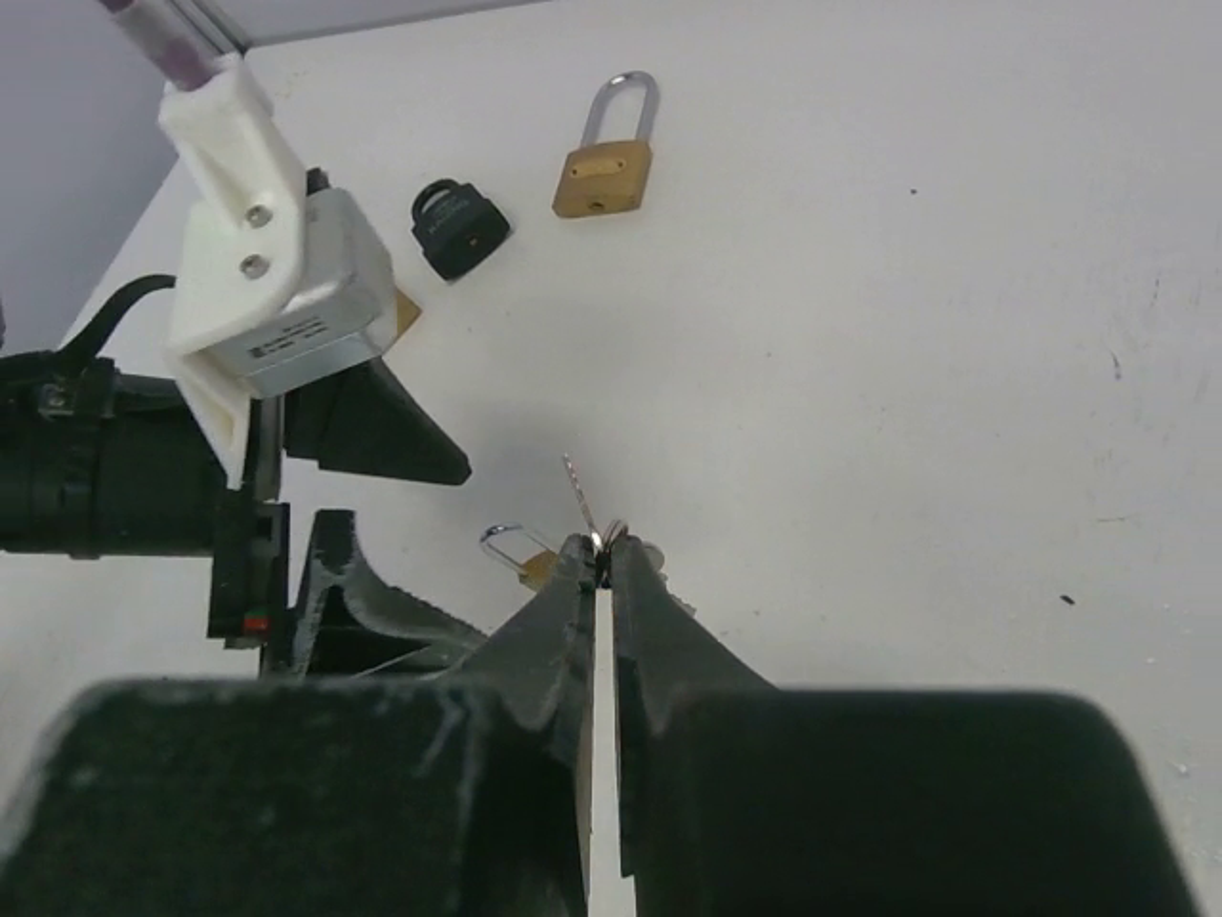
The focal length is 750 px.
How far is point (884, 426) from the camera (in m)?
0.338
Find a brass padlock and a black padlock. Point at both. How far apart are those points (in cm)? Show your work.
Brass padlock: at (604, 176), depth: about 45.7 cm
Black padlock: at (461, 228), depth: about 47.5 cm
Gap in the image plane: about 9.6 cm
Depth gap = 47.5 - 45.7 = 1.8 cm
Straight-line distance = sqrt(gap in the image plane^2 + depth gap^2) = sqrt(9.6^2 + 1.8^2) = 9.8 cm
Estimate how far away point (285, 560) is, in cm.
23.7
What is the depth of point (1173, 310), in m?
0.309
